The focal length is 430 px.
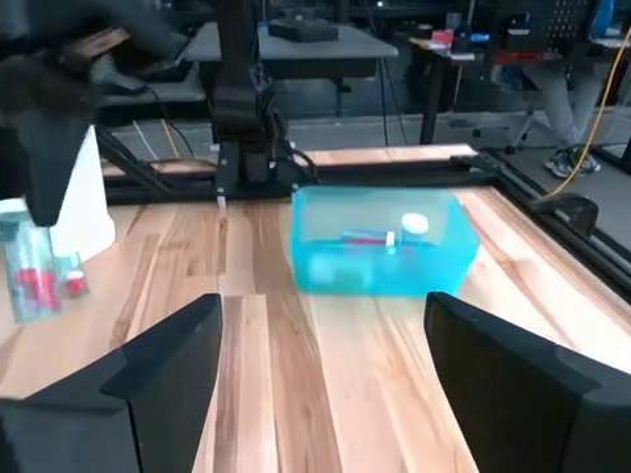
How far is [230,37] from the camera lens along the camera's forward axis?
0.500 m

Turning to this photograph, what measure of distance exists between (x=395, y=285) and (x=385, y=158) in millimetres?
370

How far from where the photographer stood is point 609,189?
8.625ft

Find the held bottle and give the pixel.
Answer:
(26, 268)

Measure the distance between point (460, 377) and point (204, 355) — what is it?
53mm

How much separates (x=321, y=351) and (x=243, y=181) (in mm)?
320

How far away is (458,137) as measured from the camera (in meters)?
3.323

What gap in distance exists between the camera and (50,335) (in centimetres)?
37.0

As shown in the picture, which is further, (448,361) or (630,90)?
(630,90)

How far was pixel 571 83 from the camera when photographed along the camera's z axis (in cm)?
273.1

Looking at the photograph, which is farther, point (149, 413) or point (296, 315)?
point (296, 315)

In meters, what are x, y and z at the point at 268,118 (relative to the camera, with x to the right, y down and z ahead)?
(-0.063, -0.157, 0.562)

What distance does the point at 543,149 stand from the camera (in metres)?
3.215

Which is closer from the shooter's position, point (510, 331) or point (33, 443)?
point (33, 443)

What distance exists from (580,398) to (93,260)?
0.503 meters

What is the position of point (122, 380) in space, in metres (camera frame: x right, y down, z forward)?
(-0.029, 0.021, 0.061)

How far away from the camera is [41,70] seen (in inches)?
7.55

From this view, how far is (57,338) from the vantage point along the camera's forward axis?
369mm
